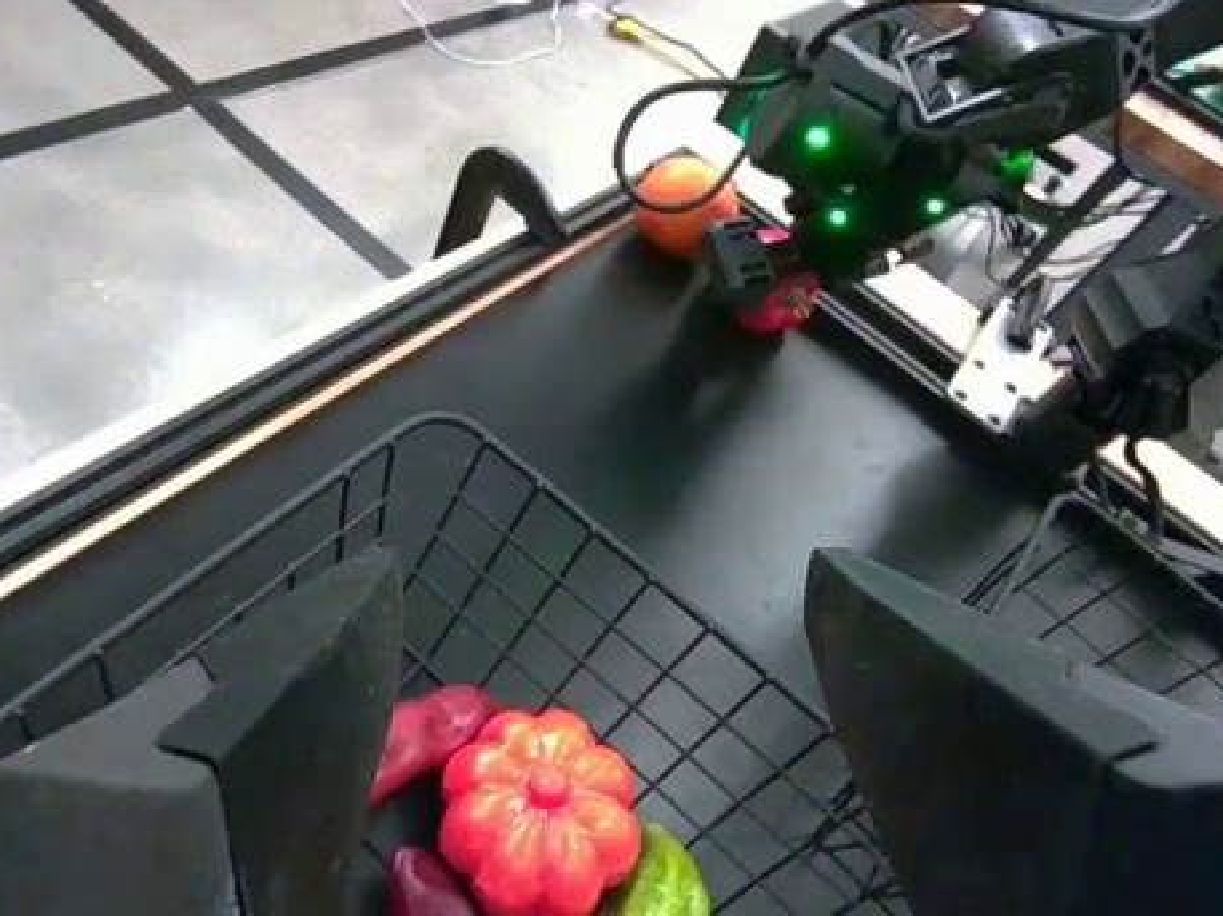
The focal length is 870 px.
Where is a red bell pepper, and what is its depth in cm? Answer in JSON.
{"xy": [540, 826], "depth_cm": 32.2}
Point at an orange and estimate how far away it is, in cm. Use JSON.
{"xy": [682, 177], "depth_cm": 65.9}
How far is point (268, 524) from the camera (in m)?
0.299
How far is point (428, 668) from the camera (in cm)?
41.3
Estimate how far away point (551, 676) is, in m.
0.432
